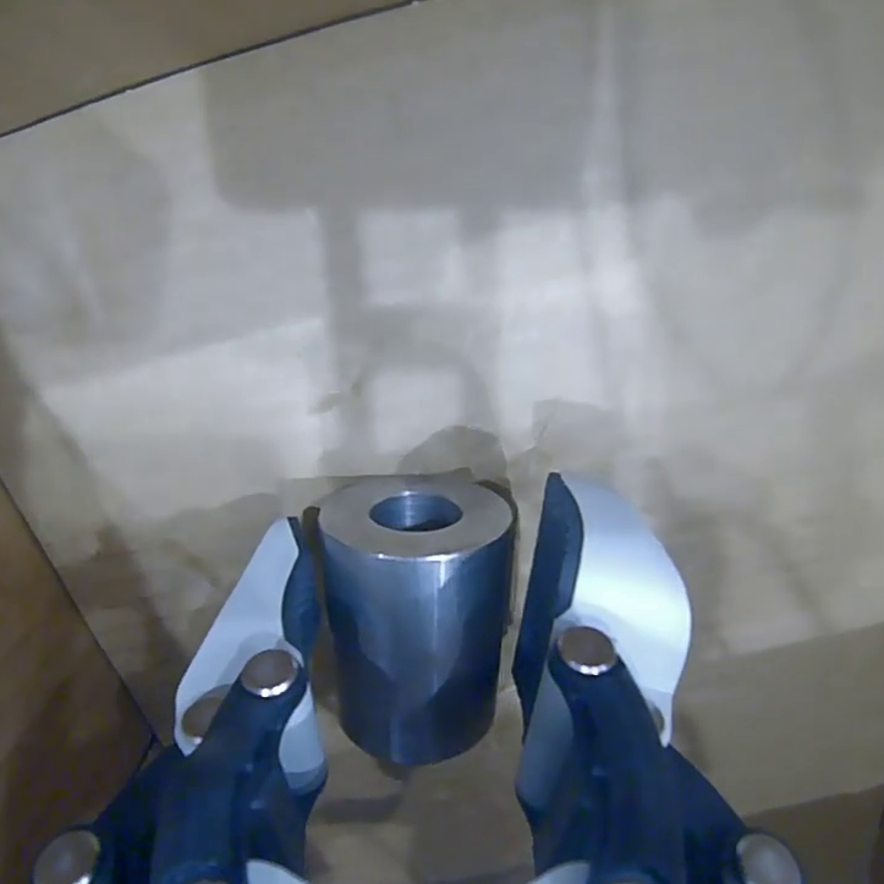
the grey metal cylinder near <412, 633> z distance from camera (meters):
0.11
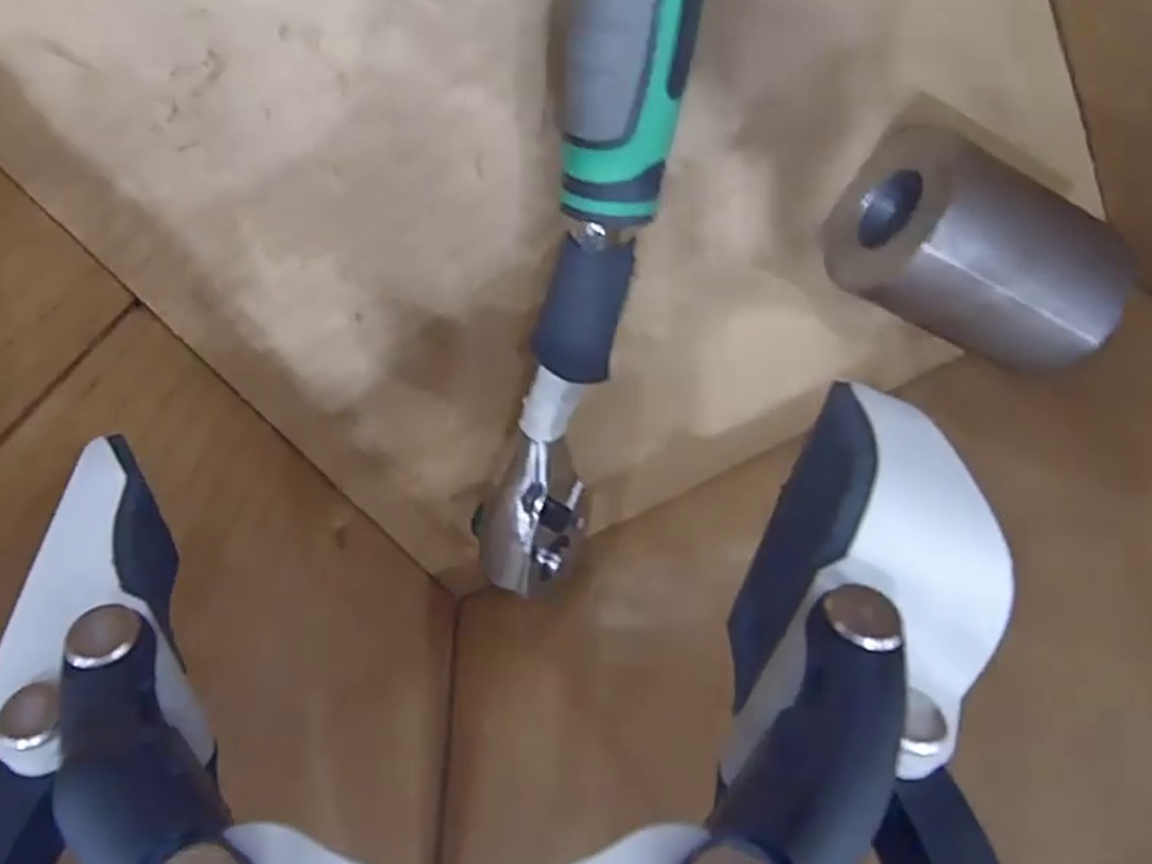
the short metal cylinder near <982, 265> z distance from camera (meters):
0.15
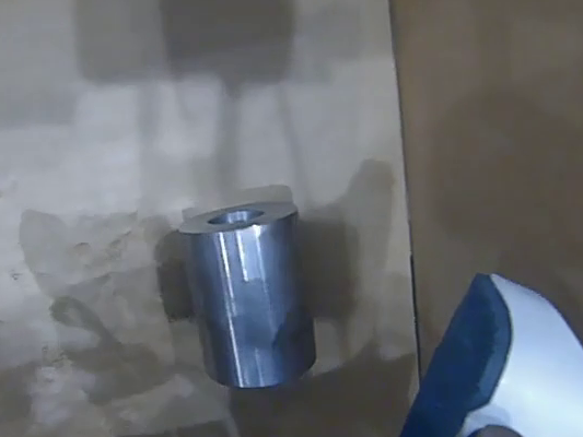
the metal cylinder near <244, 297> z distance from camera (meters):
0.16
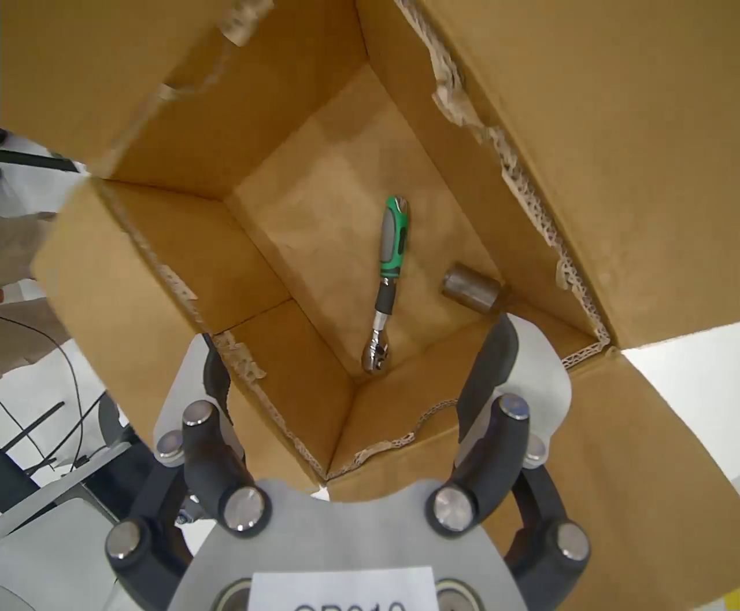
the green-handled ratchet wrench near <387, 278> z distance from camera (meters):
0.31
